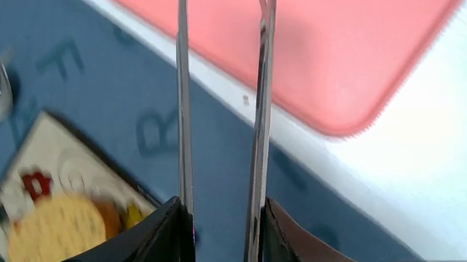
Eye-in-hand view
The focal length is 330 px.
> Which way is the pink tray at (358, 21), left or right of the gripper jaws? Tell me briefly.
From what I can see, right.
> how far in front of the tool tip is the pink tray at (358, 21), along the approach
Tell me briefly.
17.9 cm or so.
